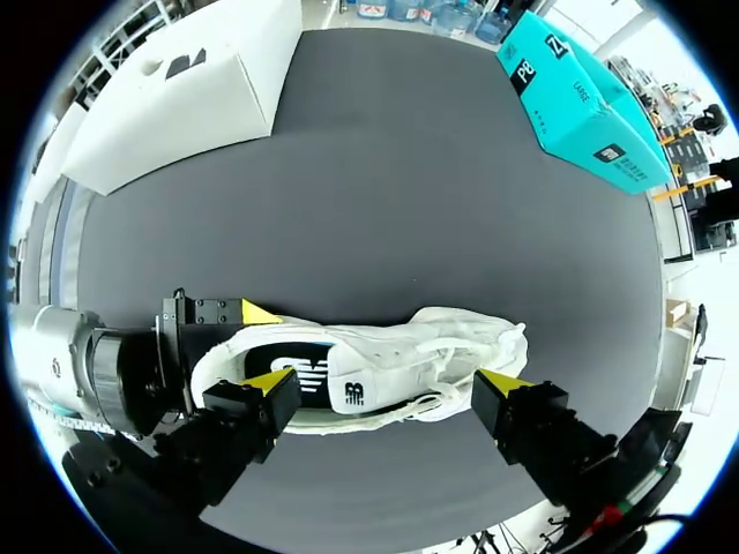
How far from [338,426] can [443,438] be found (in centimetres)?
16.5

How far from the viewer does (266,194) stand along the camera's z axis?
0.228 metres

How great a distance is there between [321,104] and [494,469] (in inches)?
22.10

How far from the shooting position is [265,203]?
0.748ft

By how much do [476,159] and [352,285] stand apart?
0.222 m

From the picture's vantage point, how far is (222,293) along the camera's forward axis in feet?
0.709

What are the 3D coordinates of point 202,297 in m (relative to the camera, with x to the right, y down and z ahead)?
(-0.204, 0.015, 0.212)

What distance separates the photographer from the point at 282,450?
215 mm

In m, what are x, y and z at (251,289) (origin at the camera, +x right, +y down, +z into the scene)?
(-0.140, 0.005, 0.222)

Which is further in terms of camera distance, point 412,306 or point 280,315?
point 412,306

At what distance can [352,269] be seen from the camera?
0.784 ft

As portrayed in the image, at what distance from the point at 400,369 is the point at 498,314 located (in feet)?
0.538

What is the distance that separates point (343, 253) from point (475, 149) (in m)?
0.220

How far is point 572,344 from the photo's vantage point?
28.2 cm

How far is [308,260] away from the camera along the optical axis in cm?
23.3

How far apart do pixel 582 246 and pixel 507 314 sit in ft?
0.654

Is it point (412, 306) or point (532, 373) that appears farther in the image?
point (532, 373)

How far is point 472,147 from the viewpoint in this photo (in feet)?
0.885

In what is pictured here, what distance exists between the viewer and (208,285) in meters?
0.214

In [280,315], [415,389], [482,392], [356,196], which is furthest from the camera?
[356,196]

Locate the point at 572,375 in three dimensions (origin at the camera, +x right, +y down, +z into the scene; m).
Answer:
(0.294, 0.145, 0.281)

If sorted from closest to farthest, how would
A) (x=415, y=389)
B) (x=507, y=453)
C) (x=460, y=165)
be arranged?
1. (x=507, y=453)
2. (x=415, y=389)
3. (x=460, y=165)
